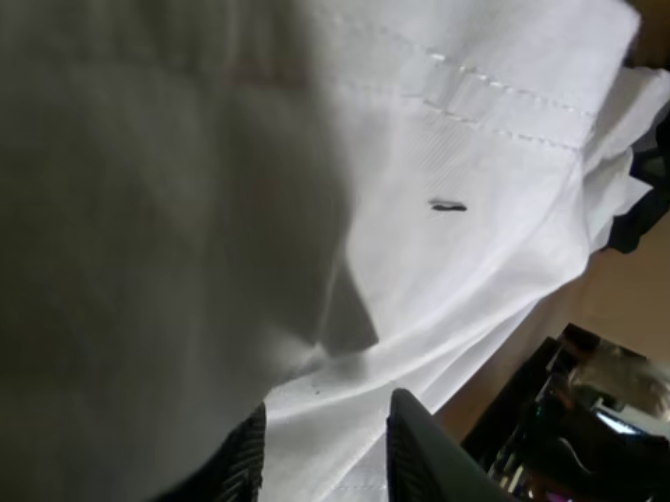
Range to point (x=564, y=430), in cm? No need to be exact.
49
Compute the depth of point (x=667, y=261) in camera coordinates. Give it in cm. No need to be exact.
86
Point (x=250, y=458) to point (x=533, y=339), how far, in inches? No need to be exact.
21
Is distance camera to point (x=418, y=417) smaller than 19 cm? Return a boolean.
True
